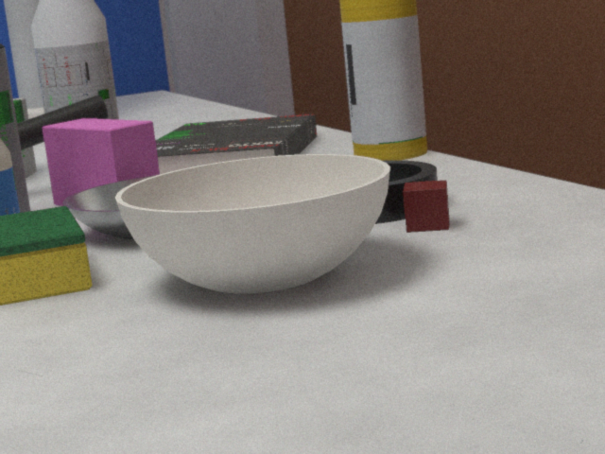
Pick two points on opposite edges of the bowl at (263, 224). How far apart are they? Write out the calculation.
True span ~ 12.9 cm
Endpoints: (134, 239), (381, 211)
Span in pixels = sqrt((381 - 134)**2 + (239 - 211)**2) = 249 px
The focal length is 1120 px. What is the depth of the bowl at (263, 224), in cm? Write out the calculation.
Depth = focal length * true span / span in pixels = 1120 * 12.9 / 249 = 58.0 cm
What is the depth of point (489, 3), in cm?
124.5
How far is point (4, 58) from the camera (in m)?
0.792
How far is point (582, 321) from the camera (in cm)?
49.2
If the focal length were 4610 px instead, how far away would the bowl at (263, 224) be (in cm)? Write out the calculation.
Depth = focal length * true span / span in pixels = 4610 * 12.9 / 249 = 238.8 cm
